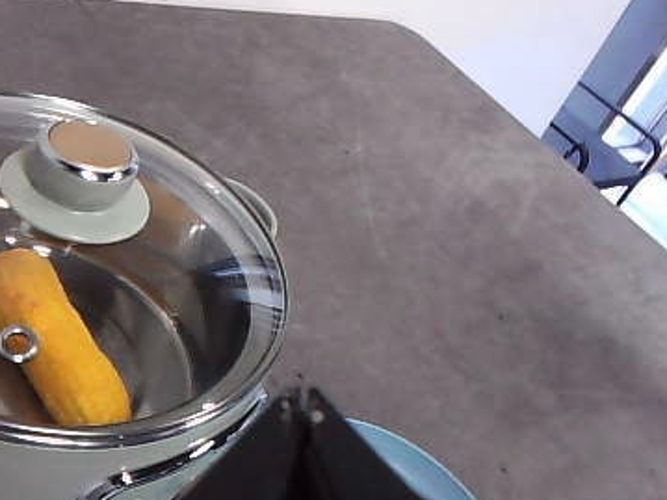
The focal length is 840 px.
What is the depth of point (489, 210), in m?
0.907
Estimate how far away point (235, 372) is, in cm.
40.8
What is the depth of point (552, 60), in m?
1.624
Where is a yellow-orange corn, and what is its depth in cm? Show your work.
Location: (54, 339)
Edge pixels: (20, 364), (84, 323)
Span in the image = √((84 - 20)² + (364 - 323)²) = 76 px
Physical span ≈ 3.7 cm
Distance from the camera = focal length · physical span / span in the image = 840 · 3.7 / 76 = 40.9 cm
